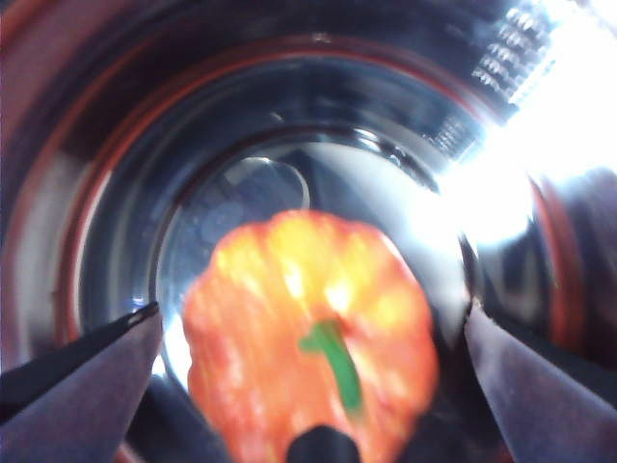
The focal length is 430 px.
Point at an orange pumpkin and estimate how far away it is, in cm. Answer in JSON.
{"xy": [294, 280], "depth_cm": 10.7}
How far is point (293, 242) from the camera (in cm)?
11.1
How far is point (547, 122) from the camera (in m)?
0.112
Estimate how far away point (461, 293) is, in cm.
13.6
